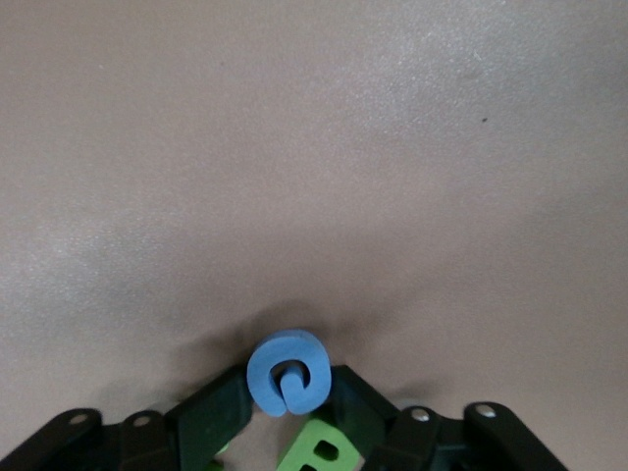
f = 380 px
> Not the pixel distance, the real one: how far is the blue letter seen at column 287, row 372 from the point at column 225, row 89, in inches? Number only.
4.1
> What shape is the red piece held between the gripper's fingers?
It's blue, not red, and curled.
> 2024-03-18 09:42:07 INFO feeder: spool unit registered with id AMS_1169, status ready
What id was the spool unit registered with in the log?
The spool unit was registered with the id AMS_1169.
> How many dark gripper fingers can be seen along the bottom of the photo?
There are two dark gripper fingers.
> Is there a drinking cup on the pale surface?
No, there is no drinking cup on the surface.
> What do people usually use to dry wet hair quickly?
A hair dryer
